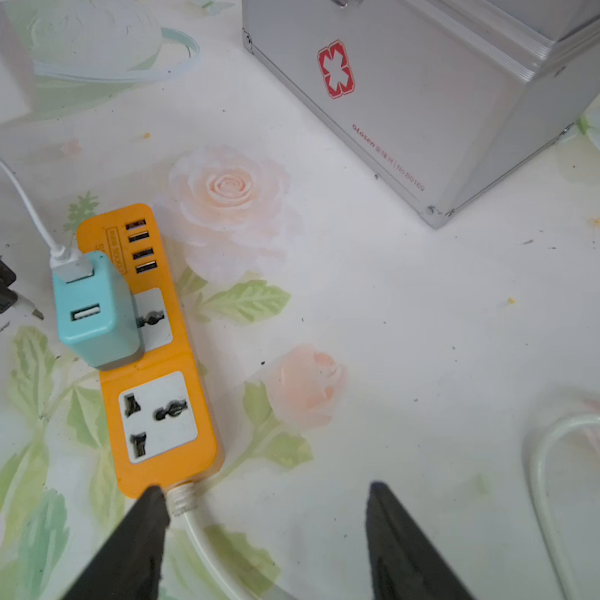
1. If the picture loses rows of pixels from its top, does the orange power strip at pixel (168, 454) outlast the teal adapter at pixel (96, 308)?
Yes.
2. Looking at a transparency of this image from its reverse side, is the orange power strip at pixel (168, 454) to the right or left?
Right.
3. Which side should I shove the teal adapter at pixel (96, 308) from, left or right, so it slides out of the frame across the more distant side edge?
Left.
4. Were the orange power strip at pixel (168, 454) exchanged with an item placed at the very middle of the picture, in which direction, right or left, would the item be carried?
Left.
